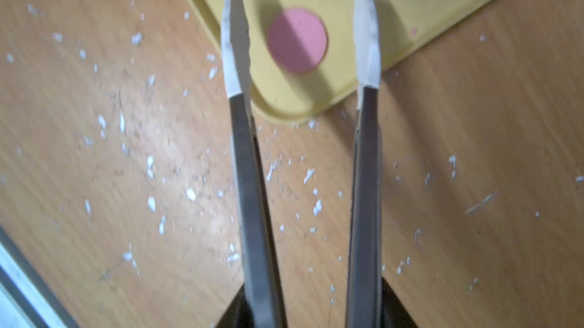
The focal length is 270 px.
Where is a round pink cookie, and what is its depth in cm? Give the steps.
Pixel: (296, 38)
Edges: (280, 67), (314, 14)
Size in the image = √((314 - 280)² + (67 - 14)²) = 63 px
True size ≈ 4.4 cm
Distance from the camera = focal length · true size / size in the image = 270 · 4.4 / 63 = 18.9 cm
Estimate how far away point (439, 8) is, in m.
0.202
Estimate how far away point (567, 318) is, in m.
0.224
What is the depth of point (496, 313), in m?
0.219
